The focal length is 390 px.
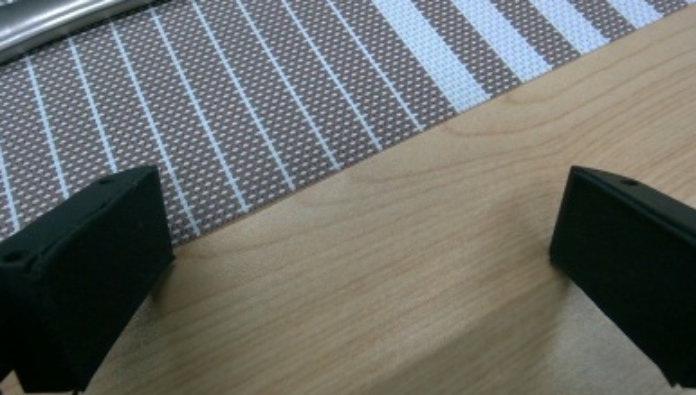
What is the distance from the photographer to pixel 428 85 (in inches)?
4.50

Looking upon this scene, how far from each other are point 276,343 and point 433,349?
0.035 metres

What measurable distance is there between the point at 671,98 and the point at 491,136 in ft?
0.187

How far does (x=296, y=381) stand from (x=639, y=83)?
127 millimetres

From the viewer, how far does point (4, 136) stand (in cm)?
10.4

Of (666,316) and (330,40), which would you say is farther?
(330,40)

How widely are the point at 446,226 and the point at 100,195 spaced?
76 mm

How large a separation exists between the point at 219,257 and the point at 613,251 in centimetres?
8.3

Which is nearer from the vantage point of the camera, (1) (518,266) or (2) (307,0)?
(1) (518,266)

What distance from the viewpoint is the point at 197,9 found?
12.2cm

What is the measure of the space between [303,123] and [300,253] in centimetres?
3.7

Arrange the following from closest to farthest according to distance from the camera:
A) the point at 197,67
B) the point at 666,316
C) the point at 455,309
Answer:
the point at 666,316
the point at 455,309
the point at 197,67

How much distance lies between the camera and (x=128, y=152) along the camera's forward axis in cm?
10.4

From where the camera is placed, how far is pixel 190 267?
93 mm

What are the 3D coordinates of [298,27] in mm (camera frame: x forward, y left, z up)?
(121, 16, 53)

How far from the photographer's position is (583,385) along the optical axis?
0.087m

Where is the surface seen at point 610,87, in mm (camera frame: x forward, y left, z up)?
(117, -78, 33)

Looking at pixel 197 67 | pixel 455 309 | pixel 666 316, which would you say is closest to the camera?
pixel 666 316

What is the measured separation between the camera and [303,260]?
0.095 m

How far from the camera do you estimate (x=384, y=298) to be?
0.303ft

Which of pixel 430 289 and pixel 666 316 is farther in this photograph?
pixel 430 289

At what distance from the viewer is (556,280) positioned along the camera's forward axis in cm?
9.5

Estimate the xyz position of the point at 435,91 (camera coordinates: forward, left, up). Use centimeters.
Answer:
(11.4, -2.5, 3.1)
